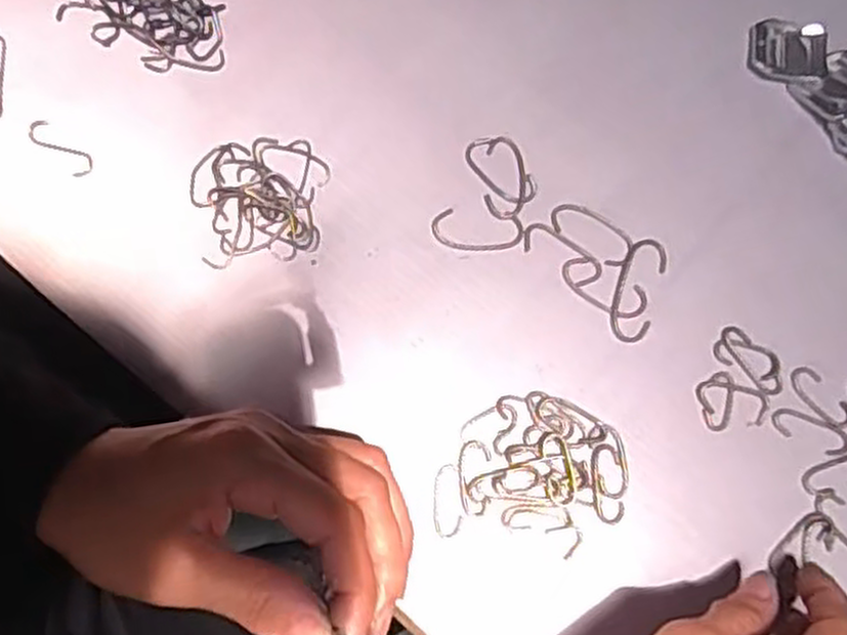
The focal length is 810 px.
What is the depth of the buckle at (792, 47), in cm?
39.0
